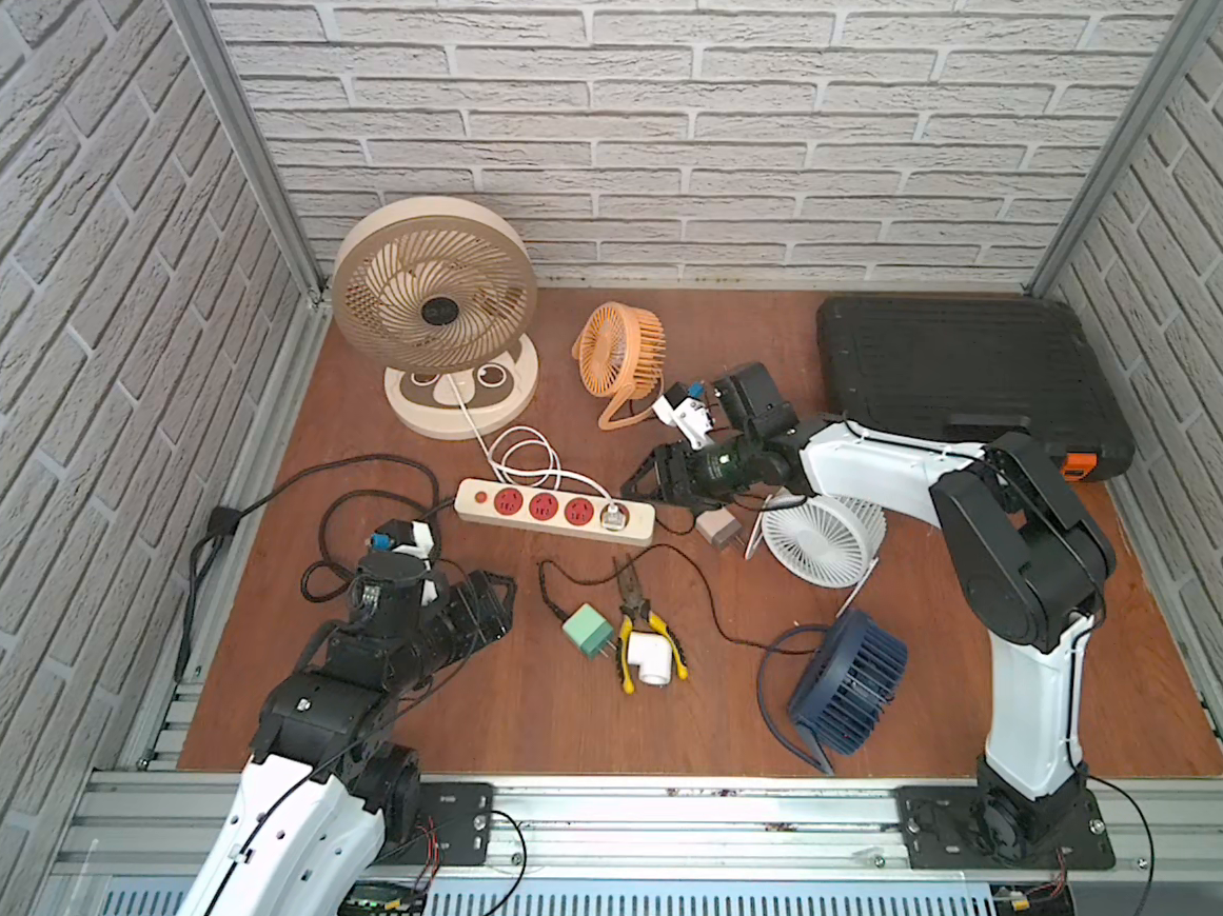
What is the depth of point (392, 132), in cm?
105.0
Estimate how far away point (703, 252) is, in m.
1.220
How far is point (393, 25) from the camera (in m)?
0.937
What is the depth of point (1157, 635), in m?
0.886
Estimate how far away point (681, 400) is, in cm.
89.9
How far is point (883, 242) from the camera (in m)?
1.202
